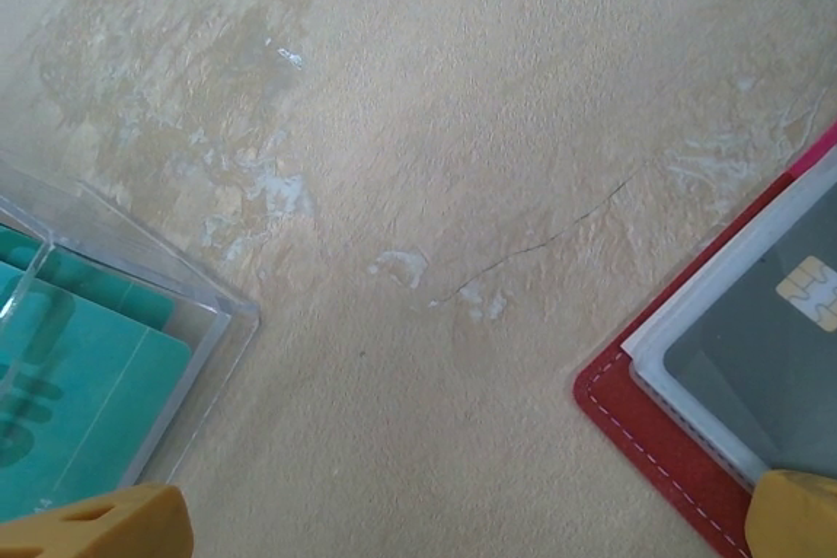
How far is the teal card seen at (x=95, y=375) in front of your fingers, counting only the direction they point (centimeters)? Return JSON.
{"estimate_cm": 3.9}

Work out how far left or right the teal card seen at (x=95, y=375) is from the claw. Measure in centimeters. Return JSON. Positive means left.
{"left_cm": 8.6}

